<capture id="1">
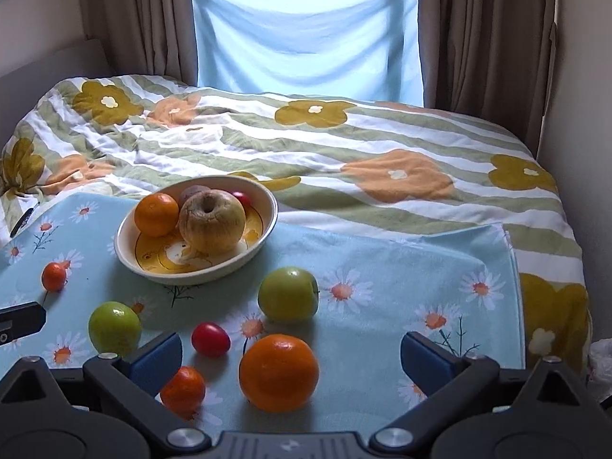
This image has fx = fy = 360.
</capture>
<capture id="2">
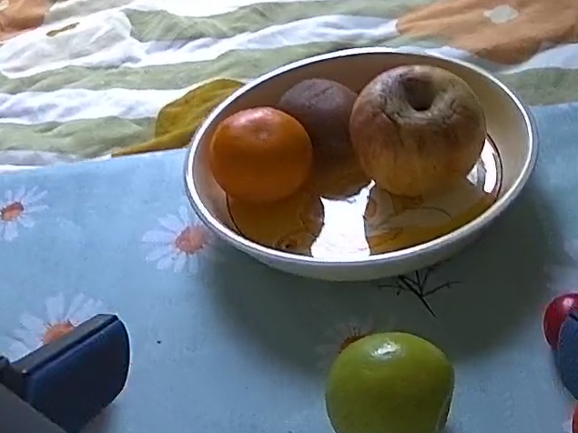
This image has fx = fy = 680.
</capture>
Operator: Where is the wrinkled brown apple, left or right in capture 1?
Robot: Left.
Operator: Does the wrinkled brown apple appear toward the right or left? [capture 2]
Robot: Right.
